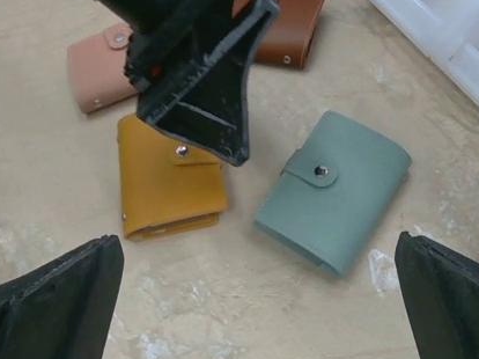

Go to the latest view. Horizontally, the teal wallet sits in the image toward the right.
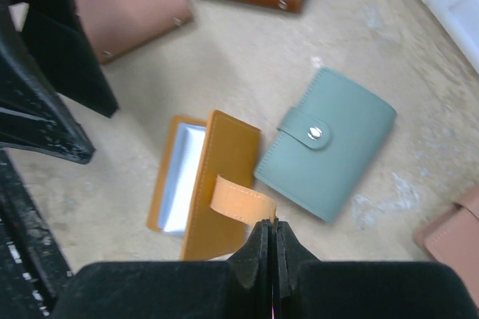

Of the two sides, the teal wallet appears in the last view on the right.
